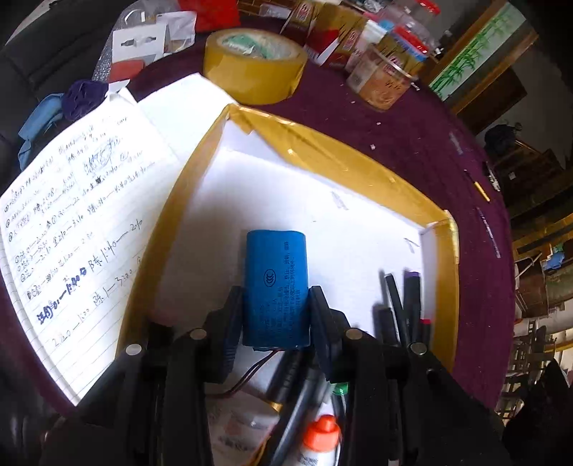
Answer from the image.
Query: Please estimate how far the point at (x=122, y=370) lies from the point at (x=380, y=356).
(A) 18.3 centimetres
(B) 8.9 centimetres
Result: (B) 8.9 centimetres
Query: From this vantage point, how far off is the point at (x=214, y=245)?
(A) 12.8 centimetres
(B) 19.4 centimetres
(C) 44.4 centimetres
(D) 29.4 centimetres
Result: (A) 12.8 centimetres
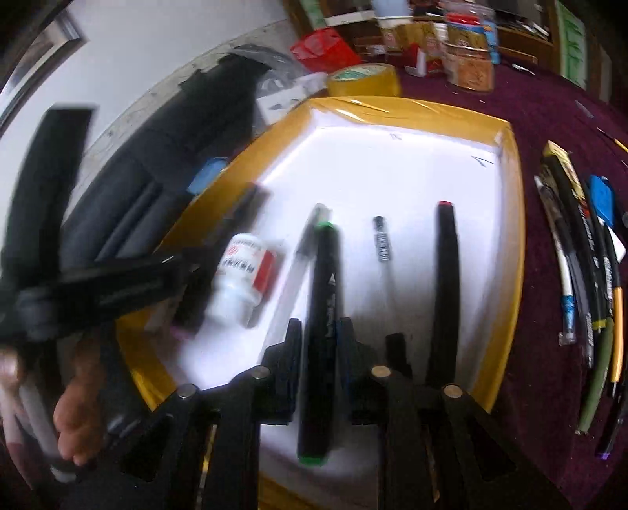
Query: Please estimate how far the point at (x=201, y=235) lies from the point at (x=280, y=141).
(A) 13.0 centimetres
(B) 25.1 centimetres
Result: (A) 13.0 centimetres
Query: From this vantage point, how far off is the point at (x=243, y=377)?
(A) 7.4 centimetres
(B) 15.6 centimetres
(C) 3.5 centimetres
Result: (A) 7.4 centimetres
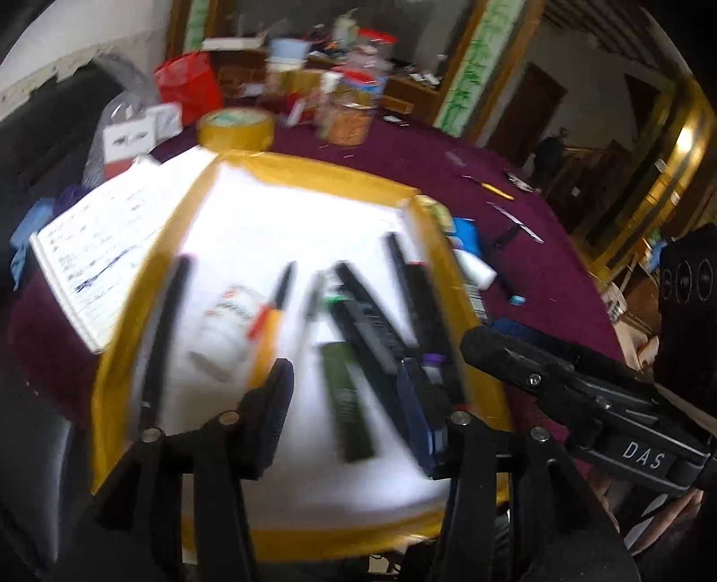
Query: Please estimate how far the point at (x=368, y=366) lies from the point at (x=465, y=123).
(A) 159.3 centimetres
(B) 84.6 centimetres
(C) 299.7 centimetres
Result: (A) 159.3 centimetres
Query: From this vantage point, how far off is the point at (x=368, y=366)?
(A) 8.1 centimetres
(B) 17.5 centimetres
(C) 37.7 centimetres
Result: (B) 17.5 centimetres
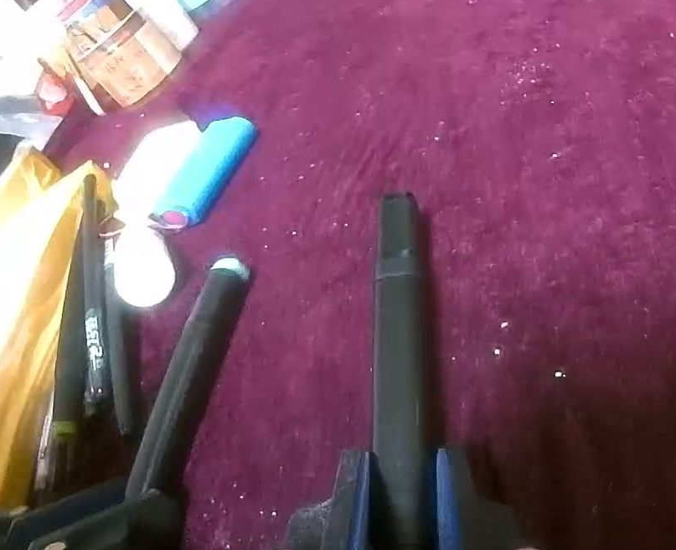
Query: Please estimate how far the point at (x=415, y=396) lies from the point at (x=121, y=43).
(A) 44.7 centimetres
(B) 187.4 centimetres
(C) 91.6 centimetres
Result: (A) 44.7 centimetres
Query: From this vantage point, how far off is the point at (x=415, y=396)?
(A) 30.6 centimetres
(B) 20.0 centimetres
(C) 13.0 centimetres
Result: (C) 13.0 centimetres
